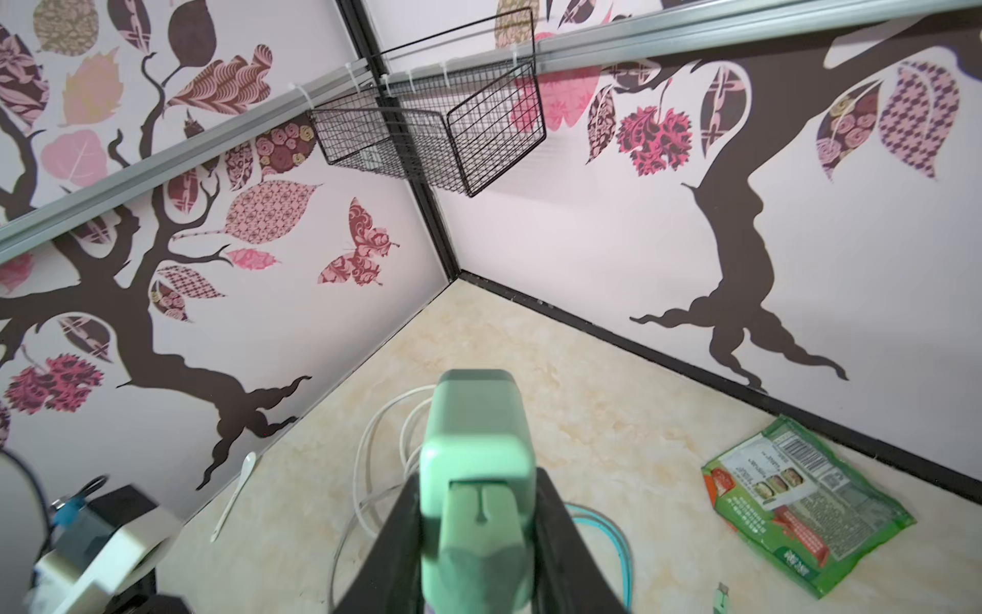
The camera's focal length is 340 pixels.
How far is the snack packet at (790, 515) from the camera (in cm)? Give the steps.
Real size ≈ 13.1 cm
Edge pixels: (761, 549), (839, 459)
Apparent size = √((839 - 761)² + (549 - 459)²) = 119 px
Depth = focal length × real size / apparent size = 340 × 13.1 / 119 = 37.4 cm
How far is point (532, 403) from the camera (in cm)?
54.7
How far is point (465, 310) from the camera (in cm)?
75.6
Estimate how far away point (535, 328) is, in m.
0.66
